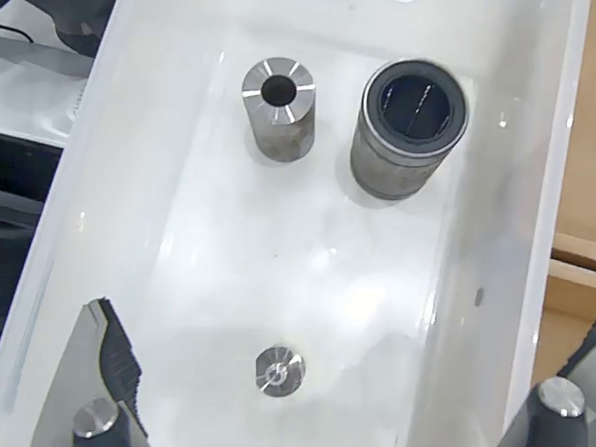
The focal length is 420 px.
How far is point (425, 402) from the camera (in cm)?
24.9
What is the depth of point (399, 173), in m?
0.218
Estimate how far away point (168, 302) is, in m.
0.249
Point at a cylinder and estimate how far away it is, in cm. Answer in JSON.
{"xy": [415, 106], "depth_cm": 21.8}
